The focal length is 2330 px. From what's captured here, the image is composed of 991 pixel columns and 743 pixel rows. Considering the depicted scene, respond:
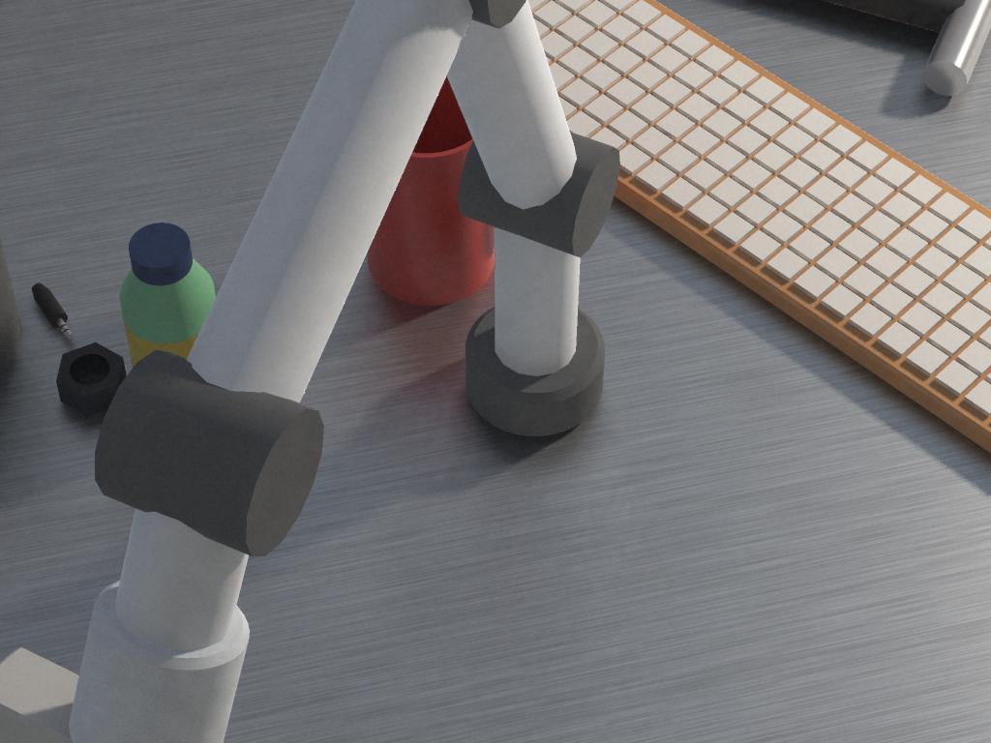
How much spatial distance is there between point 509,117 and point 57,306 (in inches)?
14.29

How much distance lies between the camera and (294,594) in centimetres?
114.6

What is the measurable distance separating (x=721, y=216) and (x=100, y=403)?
35.4cm

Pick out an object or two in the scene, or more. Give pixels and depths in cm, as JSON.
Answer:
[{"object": "plug", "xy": [50, 308], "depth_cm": 125.0}]

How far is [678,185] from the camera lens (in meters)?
1.299

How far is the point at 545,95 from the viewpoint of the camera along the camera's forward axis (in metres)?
0.996

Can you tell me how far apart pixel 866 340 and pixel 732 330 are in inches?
2.86

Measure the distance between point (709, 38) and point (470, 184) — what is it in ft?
1.105

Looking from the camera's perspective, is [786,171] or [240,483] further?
[786,171]

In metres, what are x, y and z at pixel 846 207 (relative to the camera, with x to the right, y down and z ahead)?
(0.194, -0.091, 1.289)

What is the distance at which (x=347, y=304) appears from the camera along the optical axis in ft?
4.151

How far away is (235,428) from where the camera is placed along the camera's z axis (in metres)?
0.783

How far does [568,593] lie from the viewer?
1.147 metres

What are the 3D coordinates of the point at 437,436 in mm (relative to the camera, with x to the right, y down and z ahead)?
(-30, 34, 1208)

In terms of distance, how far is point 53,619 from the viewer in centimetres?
113.7

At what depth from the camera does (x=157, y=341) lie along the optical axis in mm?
1157

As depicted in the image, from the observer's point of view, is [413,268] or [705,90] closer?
[413,268]

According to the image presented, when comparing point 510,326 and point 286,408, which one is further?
point 510,326
